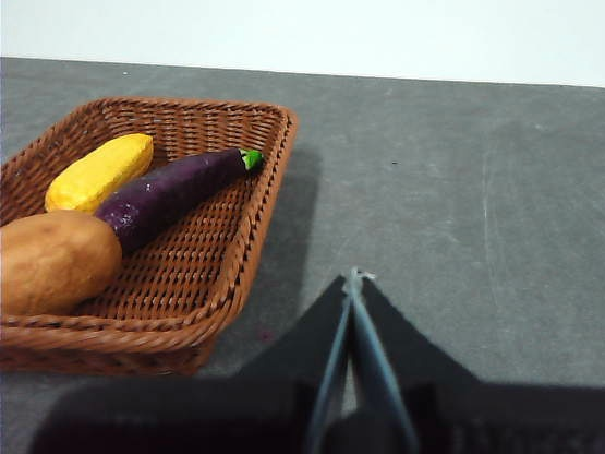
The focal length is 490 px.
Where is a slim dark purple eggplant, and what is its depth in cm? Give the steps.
Position in the image: (169, 195)
Endpoints: (165, 165), (194, 209)
Size in the image = sqrt((194 - 165)**2 + (209 - 165)**2) = 53 px
Actual size ~ 3.9 cm
Distance from the camera = focal length * actual size / size in the image = 490 * 3.9 / 53 = 36.1 cm
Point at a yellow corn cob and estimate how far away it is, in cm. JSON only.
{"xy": [99, 171], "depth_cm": 35.7}
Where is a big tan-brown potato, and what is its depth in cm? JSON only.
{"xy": [53, 261], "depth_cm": 25.8}
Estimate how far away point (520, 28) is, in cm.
69.2
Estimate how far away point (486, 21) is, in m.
0.69
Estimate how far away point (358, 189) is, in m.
0.46
